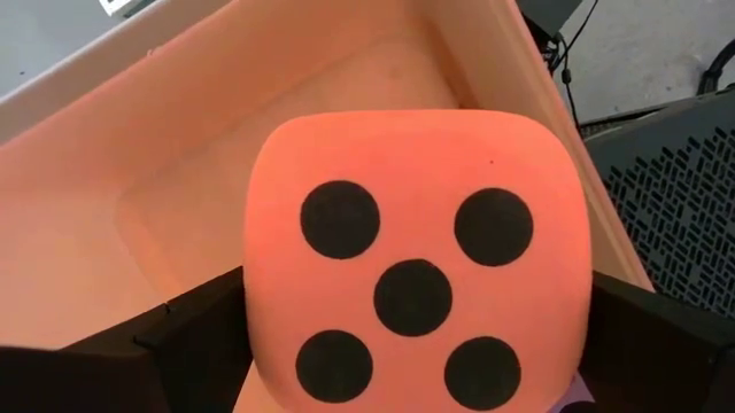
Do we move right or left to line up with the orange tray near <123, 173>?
left
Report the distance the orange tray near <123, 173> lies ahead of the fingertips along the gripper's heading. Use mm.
54 mm
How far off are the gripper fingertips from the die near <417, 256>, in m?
0.034 m
